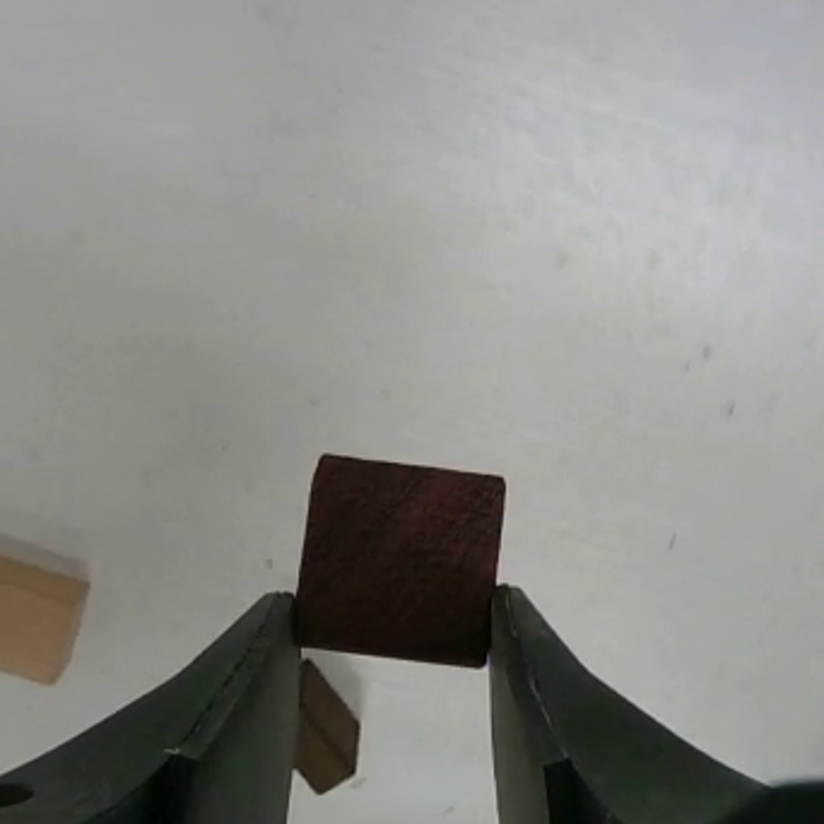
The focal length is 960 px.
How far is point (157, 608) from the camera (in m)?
0.30
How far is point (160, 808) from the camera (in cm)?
7.4
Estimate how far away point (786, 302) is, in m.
0.28
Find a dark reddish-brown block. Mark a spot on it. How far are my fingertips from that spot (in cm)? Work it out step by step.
Where the fingertips would meet: pixel (395, 612), depth ~ 14.9 cm
Dark reddish-brown block: pixel (401, 555), depth ~ 14.5 cm
Ahead = object depth - fingertip depth = 14.5 - 14.9 = -0.4 cm
Right of the fingertips ~ 0.1 cm
Down from the fingertips ~ -0.9 cm
Straight-line distance = sqrt(ahead**2 + right**2 + down**2) = sqrt((-0.4)**2 + 0.1**2 + (-0.9)**2) = 1.0 cm
